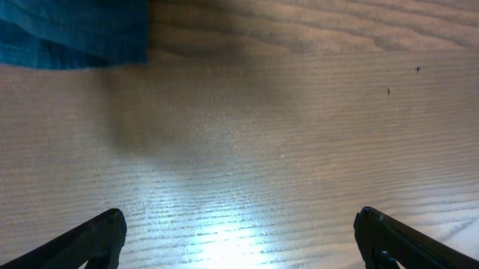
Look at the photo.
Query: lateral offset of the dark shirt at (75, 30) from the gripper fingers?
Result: I'd say 0.095 m left.
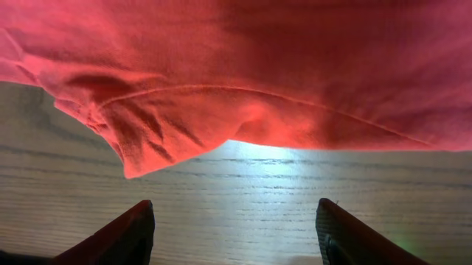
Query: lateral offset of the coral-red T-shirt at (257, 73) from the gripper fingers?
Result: I'd say 0.010 m right.
